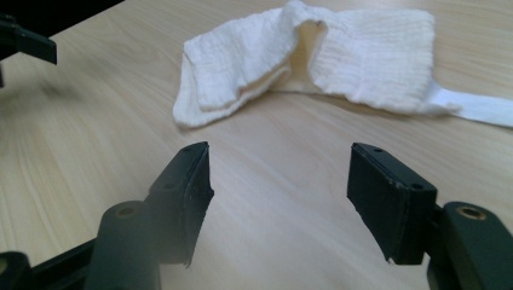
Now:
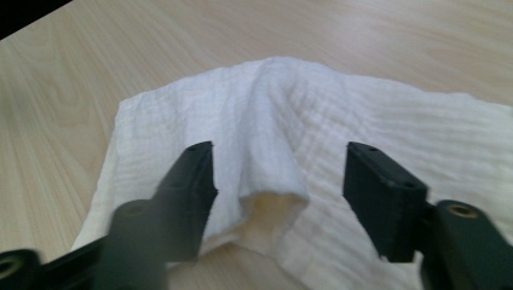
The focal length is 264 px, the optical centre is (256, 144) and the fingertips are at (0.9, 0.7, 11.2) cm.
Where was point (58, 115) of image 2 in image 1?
[133, 59]
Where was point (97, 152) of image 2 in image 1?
[172, 71]
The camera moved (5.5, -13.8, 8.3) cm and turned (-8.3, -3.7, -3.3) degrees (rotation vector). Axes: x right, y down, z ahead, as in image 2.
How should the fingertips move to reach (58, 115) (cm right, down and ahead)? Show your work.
In image 1: (133, 59)
Lens distortion: small
With the camera's turn undone = (133, 59) rotated by (8.3, 3.7, 3.3) degrees = (153, 11)
Disparity in y = 11 - 115 = -104 px
Pixels from centre = 11 - 144 = -133 px
Depth = (focal length × move down - pixels from centre × move ahead) / disparity = (264 × (-13.8) - (-133) × 8.3) / (-104) = (-3643.2 - (-1103.9)) / (-104) = -2539.3 / (-104) = 24.4 cm
Right of the camera ≈ -18.5 cm
Down from the camera ≈ -2.7 cm
From the fingertips = (right, down, depth) - fingertips = (-18.5, -2.7, 24.4) - (0.9, 0.7, 11.2) = (-19.4, -3.4, 13.2) cm
Between the fingers? no
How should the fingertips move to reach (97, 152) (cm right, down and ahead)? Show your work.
In image 1: (172, 71)
Lens distortion: small
With the camera's turn undone = (172, 71) rotated by (8.3, 3.7, 3.3) degrees = (192, 25)
Disparity in y = 25 - 152 = -127 px
Pixels from centre = 25 - 144 = -119 px
Depth = (focal length × move down - pixels from centre × move ahead) / disparity = (264 × (-13.8) - (-119) × 8.3) / (-127) = (-3643.2 - (-987.7)) / (-127) = -2655.5 / (-127) = 20.9 cm
Right of the camera = (x - centre x) × depth / focal length = (97 - 256) × 20.9 / 264 = -12.6 cm
Down from the camera = (y - centre y) × depth / focal length = (152 - 144) × 20.9 / 264 = 0.6 cm
From the fingertips = (right, down, depth) - fingertips = (-12.6, 0.6, 20.9) - (0.9, 0.7, 11.2) = (-13.5, -0.1, 9.7) cm
Between the fingers? no
